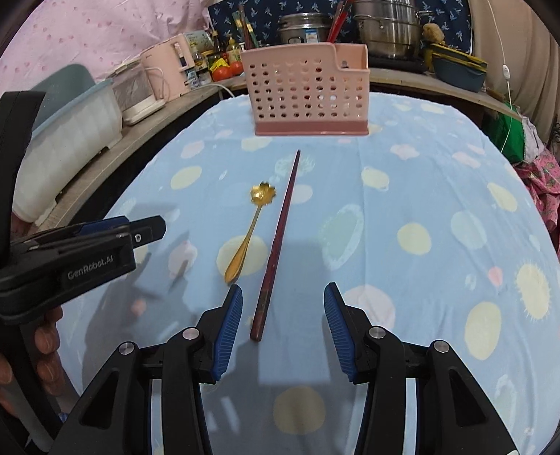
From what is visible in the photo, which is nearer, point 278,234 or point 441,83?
point 278,234

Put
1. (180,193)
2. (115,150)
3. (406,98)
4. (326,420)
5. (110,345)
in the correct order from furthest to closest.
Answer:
(406,98)
(115,150)
(180,193)
(110,345)
(326,420)

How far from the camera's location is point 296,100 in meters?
0.292

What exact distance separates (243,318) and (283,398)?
68 millimetres

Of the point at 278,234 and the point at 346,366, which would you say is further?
the point at 278,234

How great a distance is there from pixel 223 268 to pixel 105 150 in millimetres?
542

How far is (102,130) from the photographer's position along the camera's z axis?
1.266 ft

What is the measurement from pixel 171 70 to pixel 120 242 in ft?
2.683

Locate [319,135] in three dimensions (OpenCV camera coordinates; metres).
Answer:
(0.059, -0.140, 0.318)

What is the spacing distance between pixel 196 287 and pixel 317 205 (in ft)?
0.455

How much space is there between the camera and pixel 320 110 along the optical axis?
297mm

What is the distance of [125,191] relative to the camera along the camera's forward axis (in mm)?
332

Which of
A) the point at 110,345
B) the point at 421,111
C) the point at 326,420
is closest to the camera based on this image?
the point at 326,420

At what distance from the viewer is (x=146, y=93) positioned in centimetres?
56.8

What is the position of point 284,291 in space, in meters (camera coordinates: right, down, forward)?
(0.004, 0.049, 0.168)

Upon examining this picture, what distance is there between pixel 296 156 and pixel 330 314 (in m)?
0.226

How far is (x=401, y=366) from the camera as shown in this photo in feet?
0.180

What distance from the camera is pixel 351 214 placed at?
207 millimetres

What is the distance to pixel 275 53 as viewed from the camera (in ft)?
0.795

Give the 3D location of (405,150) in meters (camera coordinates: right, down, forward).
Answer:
(0.174, -0.108, 0.265)

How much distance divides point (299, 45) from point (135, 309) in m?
0.365

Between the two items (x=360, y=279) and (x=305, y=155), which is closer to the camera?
(x=360, y=279)

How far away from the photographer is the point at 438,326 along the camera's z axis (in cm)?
12.3
